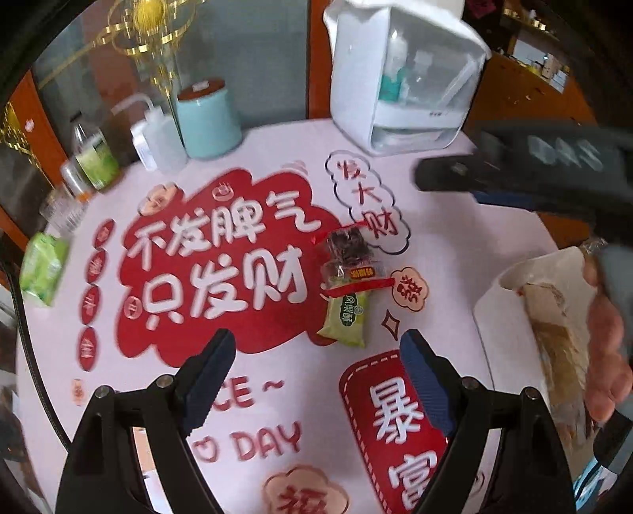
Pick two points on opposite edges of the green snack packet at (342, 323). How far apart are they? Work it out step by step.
Actual size ≈ 4.8 cm
Endpoints: (341, 342), (344, 295)
Size in the image = √((344 - 341)² + (342 - 295)²) = 47 px
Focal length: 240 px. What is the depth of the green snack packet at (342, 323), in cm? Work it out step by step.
Depth = focal length × actual size / size in the image = 240 × 4.8 / 47 = 24.5 cm
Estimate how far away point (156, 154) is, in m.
0.332
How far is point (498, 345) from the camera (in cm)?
20.1
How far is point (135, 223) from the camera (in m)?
0.315
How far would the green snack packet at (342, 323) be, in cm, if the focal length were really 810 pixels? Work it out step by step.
Depth = focal length × actual size / size in the image = 810 × 4.8 / 47 = 82.7 cm
